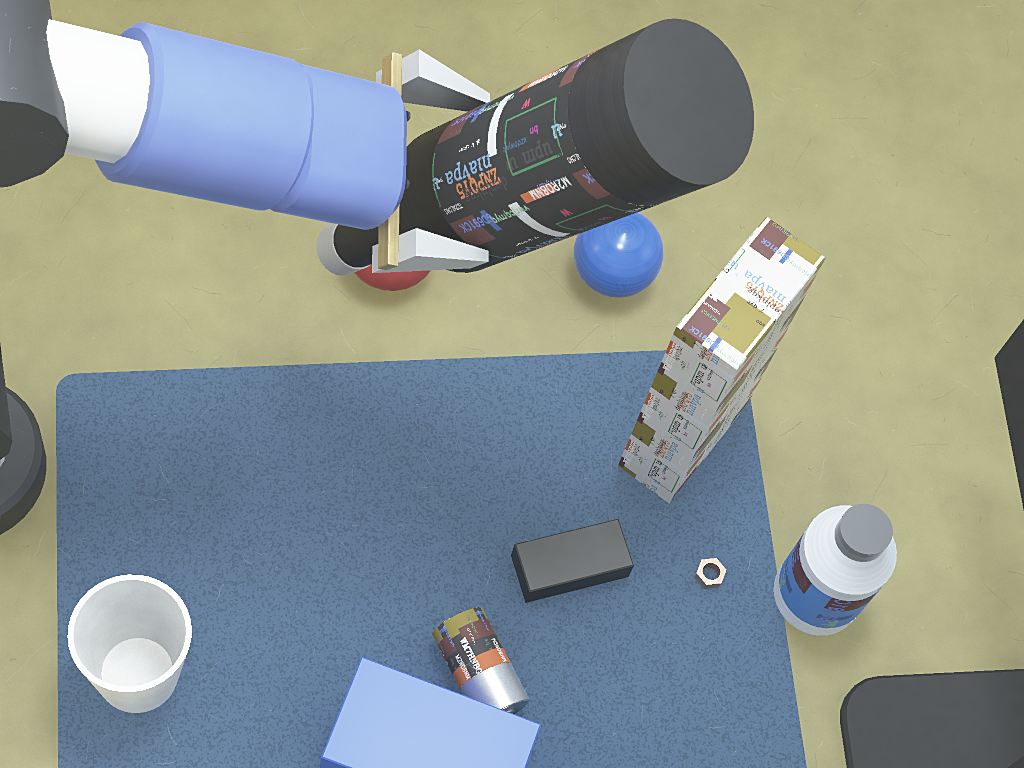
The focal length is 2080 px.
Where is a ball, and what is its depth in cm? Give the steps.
Pixel: (620, 256)
Opposite edges: (579, 274), (662, 243)
Apparent size = sqrt((662 - 579)^2 + (274 - 243)^2) = 89 px
Physical size: about 5.5 cm
Distance = focal length * physical size / apparent size = 2080 * 5.5 / 89 = 128.5 cm
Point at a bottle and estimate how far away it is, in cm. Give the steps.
Pixel: (573, 149)
Opposite edges: (542, 76), (599, 225)
Apparent size = sqrt((599 - 542)^2 + (225 - 76)^2) = 160 px
Physical size: about 7.3 cm
Distance = focal length * physical size / apparent size = 2080 * 7.3 / 160 = 94.9 cm
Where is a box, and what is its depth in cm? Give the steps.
Pixel: (571, 560)
Opposite edges: (517, 574), (627, 546)
Apparent size = sqrt((627 - 517)^2 + (574 - 546)^2) = 114 px
Physical size: about 6.8 cm
Distance = focal length * physical size / apparent size = 2080 * 6.8 / 114 = 124.1 cm
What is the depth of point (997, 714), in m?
1.229
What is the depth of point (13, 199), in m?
1.307
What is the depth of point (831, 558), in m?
1.168
